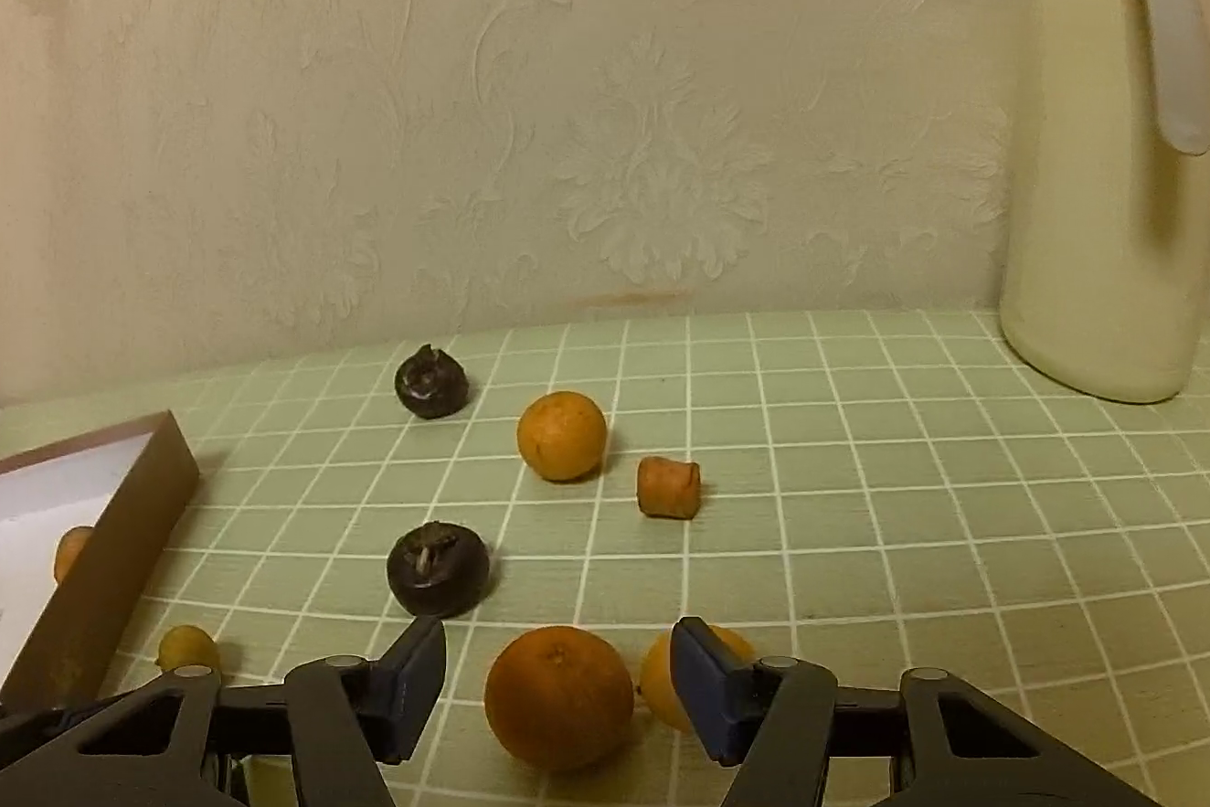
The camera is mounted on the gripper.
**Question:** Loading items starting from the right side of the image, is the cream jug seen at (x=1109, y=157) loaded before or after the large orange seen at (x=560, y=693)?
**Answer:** before

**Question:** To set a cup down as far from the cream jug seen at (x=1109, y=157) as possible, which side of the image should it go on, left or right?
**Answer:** left

